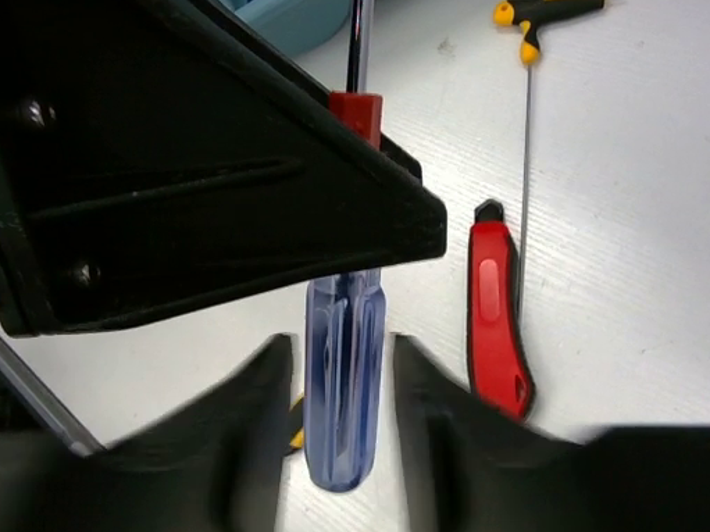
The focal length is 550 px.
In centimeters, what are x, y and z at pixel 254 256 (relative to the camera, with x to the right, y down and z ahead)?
(-2.0, -0.2, 10.9)

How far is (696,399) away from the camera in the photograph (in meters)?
0.312

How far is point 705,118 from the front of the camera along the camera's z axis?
0.350 m

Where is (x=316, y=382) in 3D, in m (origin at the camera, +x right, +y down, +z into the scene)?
(-0.010, 0.030, 0.142)

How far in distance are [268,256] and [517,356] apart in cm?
26.3

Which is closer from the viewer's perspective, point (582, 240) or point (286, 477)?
point (582, 240)

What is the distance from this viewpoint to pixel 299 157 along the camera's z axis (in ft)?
0.339

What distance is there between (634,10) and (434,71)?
0.145 meters

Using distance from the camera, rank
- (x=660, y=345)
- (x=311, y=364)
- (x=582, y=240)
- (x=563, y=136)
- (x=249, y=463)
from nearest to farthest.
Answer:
(x=249, y=463)
(x=311, y=364)
(x=660, y=345)
(x=582, y=240)
(x=563, y=136)

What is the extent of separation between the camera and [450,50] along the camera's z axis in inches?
17.18

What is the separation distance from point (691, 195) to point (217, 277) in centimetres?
33.5

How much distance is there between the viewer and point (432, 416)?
3.44 inches

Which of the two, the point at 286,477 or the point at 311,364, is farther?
the point at 286,477

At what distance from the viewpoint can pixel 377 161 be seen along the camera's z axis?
10.7 centimetres

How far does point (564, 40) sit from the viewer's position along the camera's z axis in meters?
0.401

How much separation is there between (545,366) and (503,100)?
0.640 ft

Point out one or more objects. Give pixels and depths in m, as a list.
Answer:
- T-driver [542, 10]: 0.400 m

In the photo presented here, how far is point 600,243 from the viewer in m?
0.355
